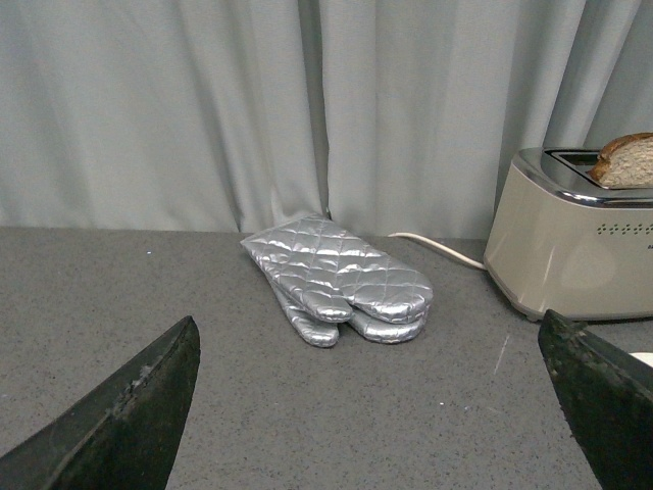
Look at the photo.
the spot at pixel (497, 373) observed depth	17.7 in
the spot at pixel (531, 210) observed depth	18.7 in
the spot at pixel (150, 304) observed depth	20.8 in
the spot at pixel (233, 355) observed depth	18.1 in
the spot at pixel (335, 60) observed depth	20.6 in
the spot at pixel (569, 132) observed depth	22.9 in
